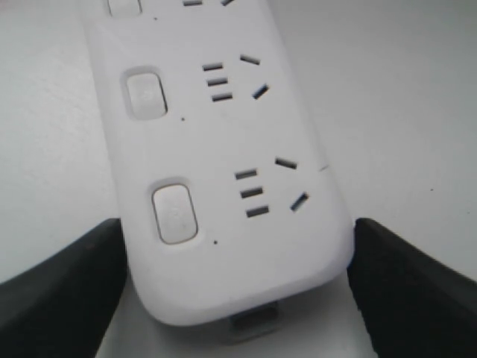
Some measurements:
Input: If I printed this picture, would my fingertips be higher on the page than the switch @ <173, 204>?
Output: No.
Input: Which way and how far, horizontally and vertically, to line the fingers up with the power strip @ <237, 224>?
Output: 2 mm left, 21 mm up.
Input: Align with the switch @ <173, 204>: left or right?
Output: Left.
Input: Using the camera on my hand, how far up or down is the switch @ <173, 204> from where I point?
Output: 26 mm up.
